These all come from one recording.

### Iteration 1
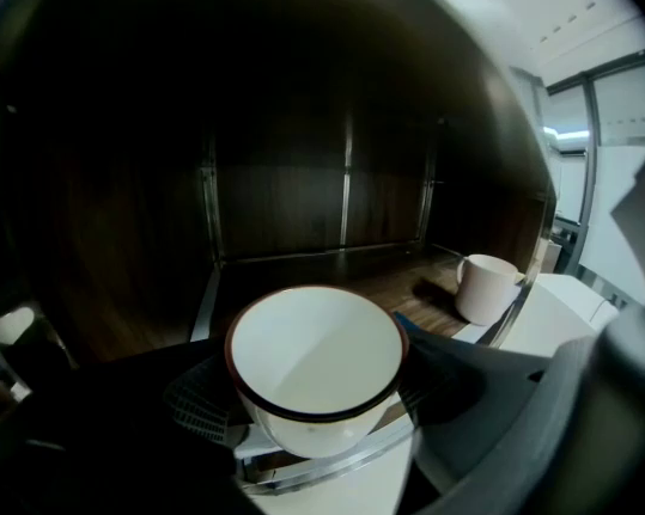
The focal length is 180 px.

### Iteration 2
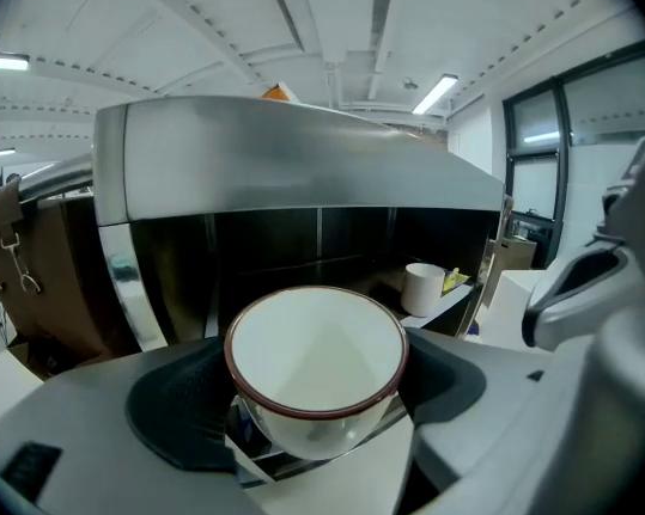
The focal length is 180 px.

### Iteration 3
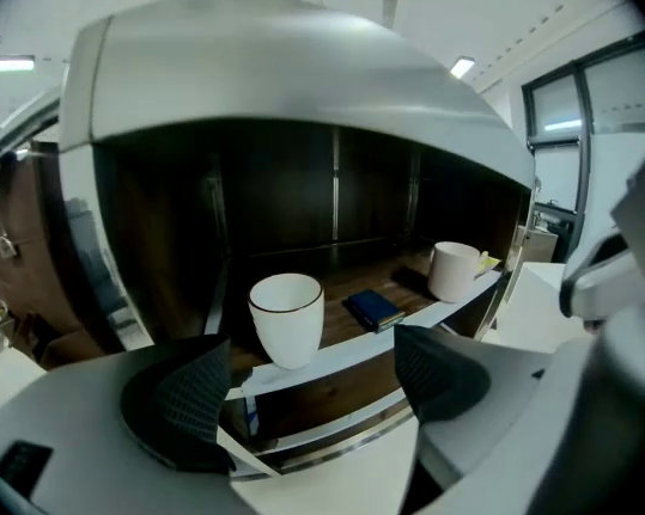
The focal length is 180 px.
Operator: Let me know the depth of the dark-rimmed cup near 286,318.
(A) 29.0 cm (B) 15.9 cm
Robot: B
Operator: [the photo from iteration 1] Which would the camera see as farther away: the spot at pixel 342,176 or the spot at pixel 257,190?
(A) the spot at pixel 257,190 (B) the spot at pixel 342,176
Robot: B
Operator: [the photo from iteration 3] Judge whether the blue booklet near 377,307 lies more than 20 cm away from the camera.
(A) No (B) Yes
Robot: B
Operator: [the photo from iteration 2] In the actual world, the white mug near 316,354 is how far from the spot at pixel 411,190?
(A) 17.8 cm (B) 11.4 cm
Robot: A
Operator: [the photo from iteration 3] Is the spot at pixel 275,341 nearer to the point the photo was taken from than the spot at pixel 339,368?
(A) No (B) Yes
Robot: B
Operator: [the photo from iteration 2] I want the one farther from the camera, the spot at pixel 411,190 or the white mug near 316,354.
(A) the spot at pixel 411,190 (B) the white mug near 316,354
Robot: A
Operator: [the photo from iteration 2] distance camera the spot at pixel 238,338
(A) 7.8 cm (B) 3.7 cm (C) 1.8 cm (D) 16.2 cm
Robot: A
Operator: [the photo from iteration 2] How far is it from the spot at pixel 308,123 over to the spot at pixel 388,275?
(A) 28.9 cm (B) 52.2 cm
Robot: B
